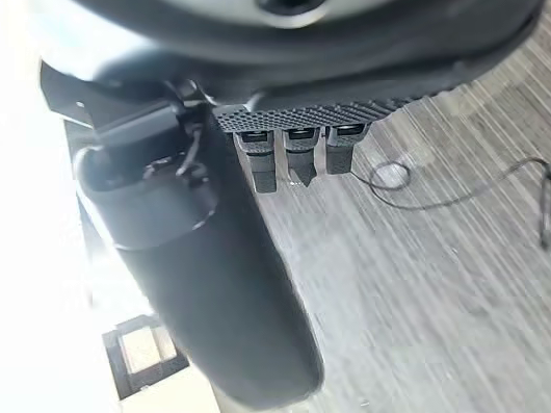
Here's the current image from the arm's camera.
Please tell me the depth of point 512,268 as seen from the camera. Answer in inches. No need to be exact.
Roughly 26 in from the viewpoint.

How long would a straight line from point 272,108 to point 355,326 be, in inches? No need to be exact.
Somewhere around 45 in.

Between point 355,326 and point 272,108, what's closest to the camera?
point 272,108

Say the depth of point 362,386. Answer in inches. No need to be exact.
45 in.

camera to point 402,222 distance pls
Answer in inches. No need to be exact.
Around 34 in.

Compare point 415,326 with point 134,35: which one is closer to the camera?
point 134,35

